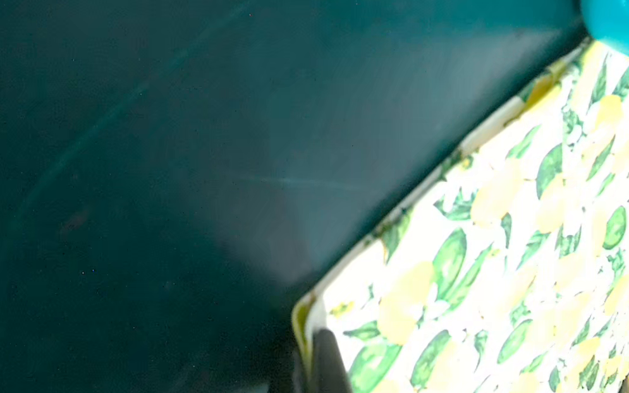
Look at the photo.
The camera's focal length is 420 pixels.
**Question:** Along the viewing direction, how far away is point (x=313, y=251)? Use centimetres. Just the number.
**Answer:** 9.3

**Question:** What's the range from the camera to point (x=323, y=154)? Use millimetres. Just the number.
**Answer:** 84

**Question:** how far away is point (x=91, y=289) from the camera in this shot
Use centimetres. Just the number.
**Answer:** 6.5

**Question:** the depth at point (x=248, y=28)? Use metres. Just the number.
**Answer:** 0.064

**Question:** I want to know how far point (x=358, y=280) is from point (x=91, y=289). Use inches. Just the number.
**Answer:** 2.3

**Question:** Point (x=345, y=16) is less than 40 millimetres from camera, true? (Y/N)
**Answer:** N

